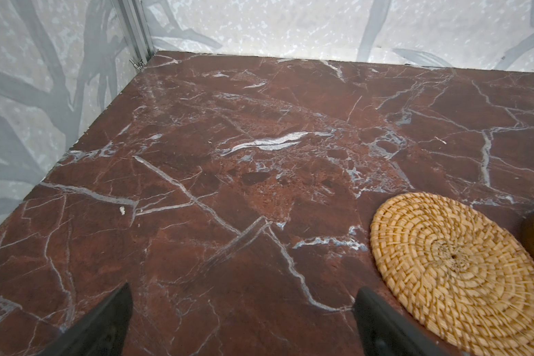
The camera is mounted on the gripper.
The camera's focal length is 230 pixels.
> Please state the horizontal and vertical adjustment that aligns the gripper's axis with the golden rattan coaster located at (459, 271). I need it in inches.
Right 6.0 in, then down 1.7 in.
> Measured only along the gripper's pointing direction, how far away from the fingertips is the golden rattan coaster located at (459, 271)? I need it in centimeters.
Around 5.0 cm.
